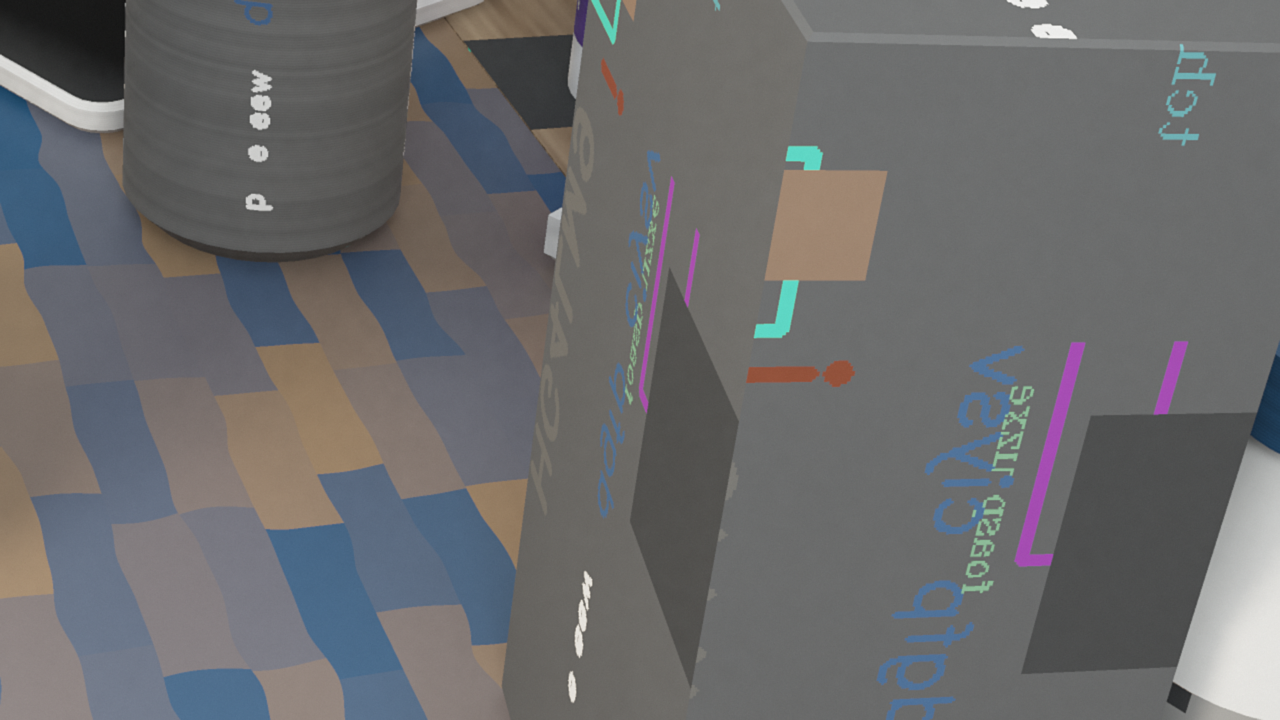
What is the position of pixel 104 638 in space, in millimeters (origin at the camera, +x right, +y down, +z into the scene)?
(-95, 49, 434)

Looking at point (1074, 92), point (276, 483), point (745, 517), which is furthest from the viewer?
point (276, 483)

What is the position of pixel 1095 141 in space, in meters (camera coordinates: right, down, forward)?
(0.053, -0.025, 0.282)

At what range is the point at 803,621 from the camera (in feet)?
1.026

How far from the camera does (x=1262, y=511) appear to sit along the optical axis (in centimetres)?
33.1

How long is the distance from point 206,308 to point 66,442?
5.9 cm

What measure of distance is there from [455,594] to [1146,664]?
6.43 inches

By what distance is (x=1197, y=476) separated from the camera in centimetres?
31.4

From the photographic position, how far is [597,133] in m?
0.361

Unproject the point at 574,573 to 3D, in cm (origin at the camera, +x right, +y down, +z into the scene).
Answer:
(-1.0, 3.3, 37.9)

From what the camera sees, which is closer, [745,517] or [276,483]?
[745,517]

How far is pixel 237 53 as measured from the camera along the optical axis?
1.696 ft

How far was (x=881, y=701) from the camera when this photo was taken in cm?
32.4

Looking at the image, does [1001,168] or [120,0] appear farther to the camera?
[120,0]

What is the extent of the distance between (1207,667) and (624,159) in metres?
0.108

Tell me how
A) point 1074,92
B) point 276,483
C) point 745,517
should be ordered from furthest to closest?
1. point 276,483
2. point 745,517
3. point 1074,92

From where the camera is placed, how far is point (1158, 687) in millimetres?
334

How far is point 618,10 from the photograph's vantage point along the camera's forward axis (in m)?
0.348

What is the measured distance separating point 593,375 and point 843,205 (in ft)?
0.305

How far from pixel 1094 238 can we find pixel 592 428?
10.1cm

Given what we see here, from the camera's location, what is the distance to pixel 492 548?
471mm
